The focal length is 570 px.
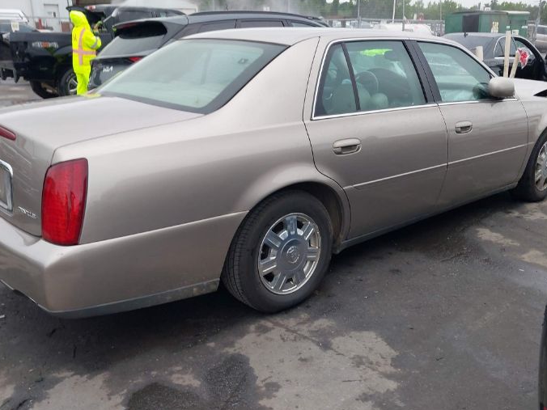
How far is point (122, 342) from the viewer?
3.14 metres

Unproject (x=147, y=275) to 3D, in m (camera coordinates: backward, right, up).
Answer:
(-2.75, -0.60, -0.34)

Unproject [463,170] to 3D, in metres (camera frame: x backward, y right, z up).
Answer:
(-4.26, 1.42, 0.26)

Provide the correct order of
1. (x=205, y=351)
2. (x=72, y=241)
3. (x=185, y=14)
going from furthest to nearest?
(x=185, y=14) > (x=205, y=351) > (x=72, y=241)

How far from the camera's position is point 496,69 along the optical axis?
10005 millimetres

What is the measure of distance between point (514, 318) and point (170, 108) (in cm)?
230

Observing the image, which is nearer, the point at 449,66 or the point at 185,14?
the point at 449,66

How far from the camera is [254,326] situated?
3274 mm

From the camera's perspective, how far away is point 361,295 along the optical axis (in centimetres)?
362

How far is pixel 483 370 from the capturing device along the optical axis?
282cm

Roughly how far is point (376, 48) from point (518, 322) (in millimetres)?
1980

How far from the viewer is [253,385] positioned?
2745 mm

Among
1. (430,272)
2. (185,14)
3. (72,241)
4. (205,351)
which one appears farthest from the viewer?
(185,14)

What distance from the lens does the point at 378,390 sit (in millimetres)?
2688

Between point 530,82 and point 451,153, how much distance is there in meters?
2.16

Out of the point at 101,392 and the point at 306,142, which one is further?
the point at 306,142

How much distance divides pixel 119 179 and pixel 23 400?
1116mm

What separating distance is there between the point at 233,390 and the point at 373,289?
1.34 metres

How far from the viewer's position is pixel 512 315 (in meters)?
3.34

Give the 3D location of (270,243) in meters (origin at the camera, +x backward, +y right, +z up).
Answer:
(-3.22, -0.02, -0.22)

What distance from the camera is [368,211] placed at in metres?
3.70

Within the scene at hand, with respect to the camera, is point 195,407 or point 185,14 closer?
point 195,407

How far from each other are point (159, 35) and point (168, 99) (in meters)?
3.80
